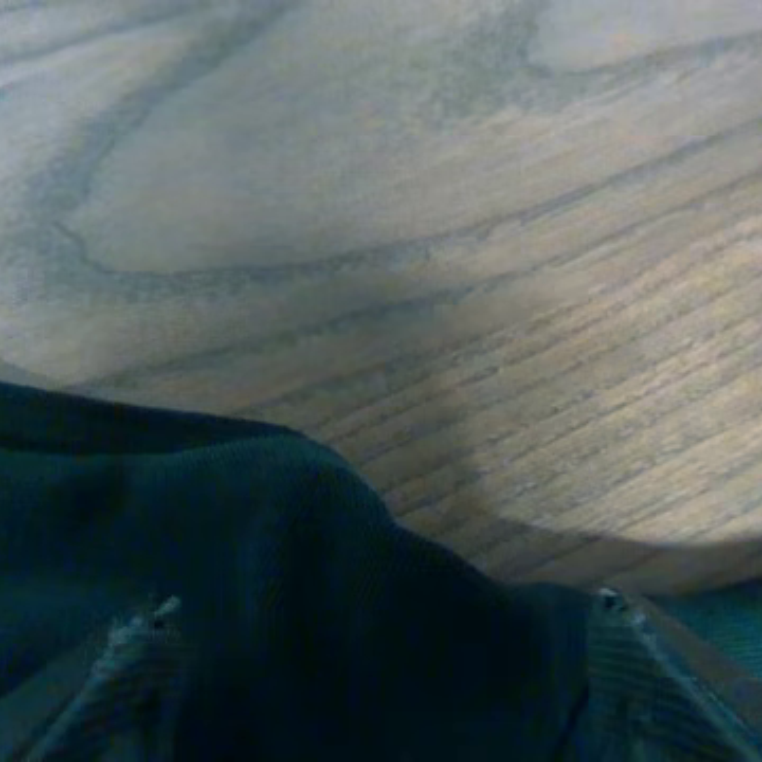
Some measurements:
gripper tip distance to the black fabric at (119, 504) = 5 centimeters
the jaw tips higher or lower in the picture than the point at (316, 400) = lower
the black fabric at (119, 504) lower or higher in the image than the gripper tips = higher
